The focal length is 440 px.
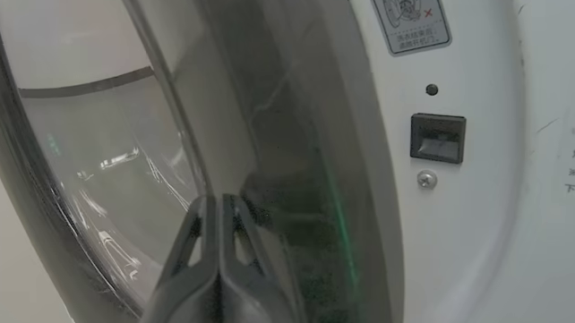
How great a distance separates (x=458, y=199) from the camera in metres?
0.219

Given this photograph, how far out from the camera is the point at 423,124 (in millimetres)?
211

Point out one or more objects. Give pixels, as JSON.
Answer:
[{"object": "door", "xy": [78, 83]}]

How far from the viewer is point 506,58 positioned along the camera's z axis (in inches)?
6.78

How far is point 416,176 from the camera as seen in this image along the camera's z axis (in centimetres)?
22.5

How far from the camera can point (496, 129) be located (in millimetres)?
191

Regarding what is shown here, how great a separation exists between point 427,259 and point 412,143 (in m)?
0.065

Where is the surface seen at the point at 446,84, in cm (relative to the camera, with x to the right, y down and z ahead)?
(6.6, -3.3, 19.8)

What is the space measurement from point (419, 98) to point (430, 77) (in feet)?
0.036

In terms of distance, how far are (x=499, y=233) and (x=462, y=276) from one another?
3.6 centimetres

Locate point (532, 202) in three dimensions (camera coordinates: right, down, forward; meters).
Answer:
(0.090, 0.015, 0.184)

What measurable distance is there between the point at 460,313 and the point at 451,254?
0.028 m

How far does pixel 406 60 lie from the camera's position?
0.202 meters

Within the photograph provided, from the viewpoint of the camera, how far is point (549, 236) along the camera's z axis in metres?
0.186

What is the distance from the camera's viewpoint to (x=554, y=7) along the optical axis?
0.498 feet
